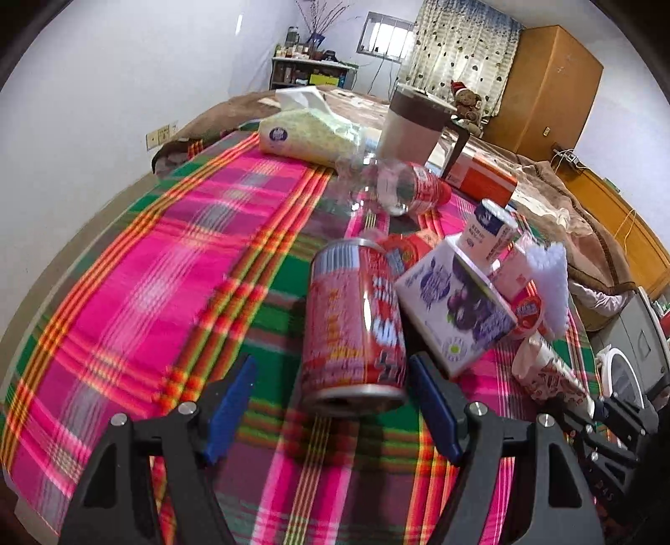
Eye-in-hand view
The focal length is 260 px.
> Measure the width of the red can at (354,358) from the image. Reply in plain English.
Approximately 44 millimeters.
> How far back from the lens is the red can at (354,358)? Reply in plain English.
98 millimeters from the camera.
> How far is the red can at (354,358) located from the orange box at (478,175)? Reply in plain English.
About 391 millimeters.
